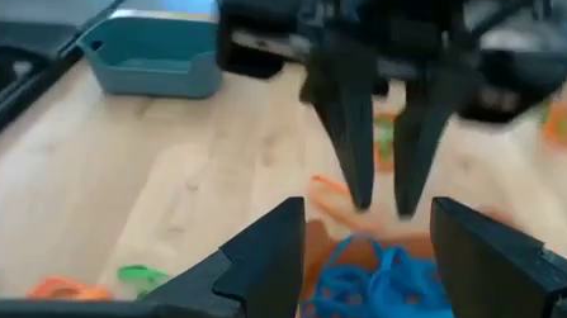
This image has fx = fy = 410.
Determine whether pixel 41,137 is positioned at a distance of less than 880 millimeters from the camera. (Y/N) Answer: Y
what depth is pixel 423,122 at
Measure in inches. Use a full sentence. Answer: The range from the camera to pixel 423,122 is 7.8 inches.
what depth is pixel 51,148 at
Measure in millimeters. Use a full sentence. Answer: Measured from the camera, pixel 51,148 is 416 millimeters away.
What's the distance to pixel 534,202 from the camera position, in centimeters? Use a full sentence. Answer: From where the picture was taken, pixel 534,202 is about 35.2 centimeters away.
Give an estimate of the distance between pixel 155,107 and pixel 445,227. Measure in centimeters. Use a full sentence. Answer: Going straight from pixel 155,107 to pixel 445,227 covers 43.0 centimeters.
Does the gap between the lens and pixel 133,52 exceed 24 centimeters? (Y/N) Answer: Y
